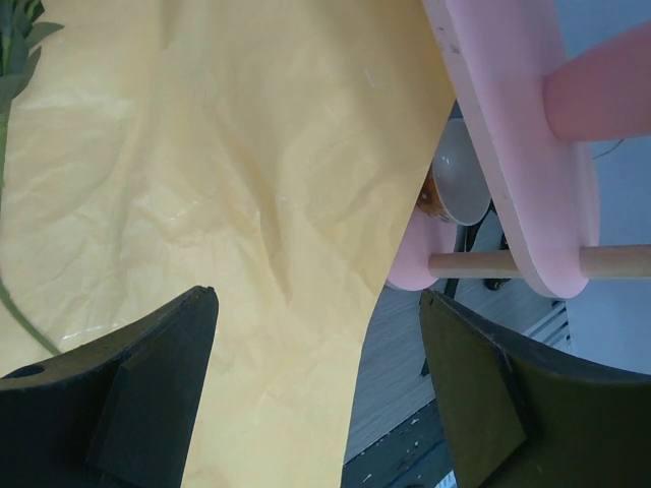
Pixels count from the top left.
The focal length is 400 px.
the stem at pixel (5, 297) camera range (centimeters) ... 25
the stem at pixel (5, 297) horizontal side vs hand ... left
